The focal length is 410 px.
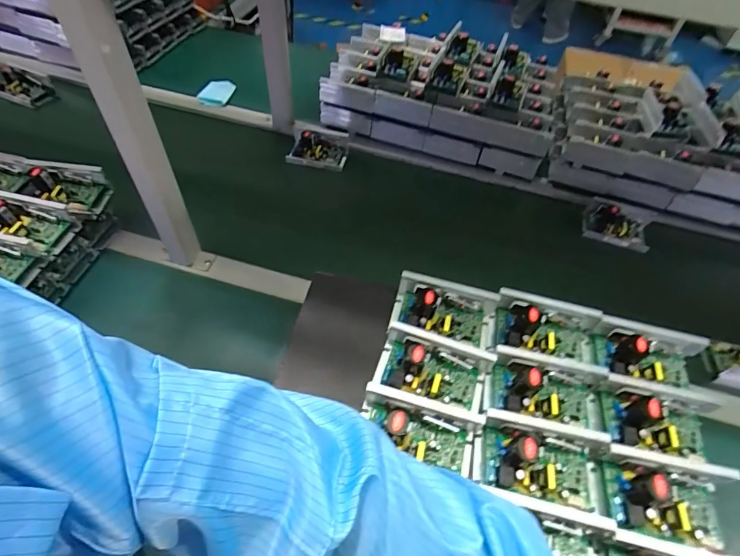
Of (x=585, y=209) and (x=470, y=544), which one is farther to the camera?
(x=585, y=209)

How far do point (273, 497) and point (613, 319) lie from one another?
1.537ft

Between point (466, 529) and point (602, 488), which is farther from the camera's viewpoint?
point (602, 488)

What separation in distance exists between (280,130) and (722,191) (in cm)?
99.2

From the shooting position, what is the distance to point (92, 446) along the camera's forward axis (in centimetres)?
17.0

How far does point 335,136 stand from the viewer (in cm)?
97.3

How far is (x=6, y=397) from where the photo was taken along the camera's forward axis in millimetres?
151

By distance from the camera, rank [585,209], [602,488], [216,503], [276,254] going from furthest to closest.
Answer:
[276,254] > [585,209] > [602,488] > [216,503]

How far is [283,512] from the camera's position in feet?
0.773

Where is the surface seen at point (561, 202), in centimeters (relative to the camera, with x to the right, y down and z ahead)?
(42.8, -16.7, 92.1)

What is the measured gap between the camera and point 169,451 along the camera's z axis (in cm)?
18.5

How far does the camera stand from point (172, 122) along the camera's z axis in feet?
3.436

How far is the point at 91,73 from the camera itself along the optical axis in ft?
1.583

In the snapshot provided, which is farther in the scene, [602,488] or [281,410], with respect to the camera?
[602,488]

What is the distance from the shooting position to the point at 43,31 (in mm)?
1081

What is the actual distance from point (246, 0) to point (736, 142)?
4.913 feet

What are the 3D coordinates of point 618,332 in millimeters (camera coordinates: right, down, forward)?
(319, 70, 529)

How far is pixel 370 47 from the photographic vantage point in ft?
3.380

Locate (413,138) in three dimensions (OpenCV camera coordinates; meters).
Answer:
(0.101, -0.327, 0.970)

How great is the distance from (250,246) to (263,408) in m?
0.963

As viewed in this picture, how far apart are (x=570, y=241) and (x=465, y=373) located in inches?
21.23

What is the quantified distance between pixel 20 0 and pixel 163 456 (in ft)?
4.653

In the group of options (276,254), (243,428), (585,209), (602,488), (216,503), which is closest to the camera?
(216,503)
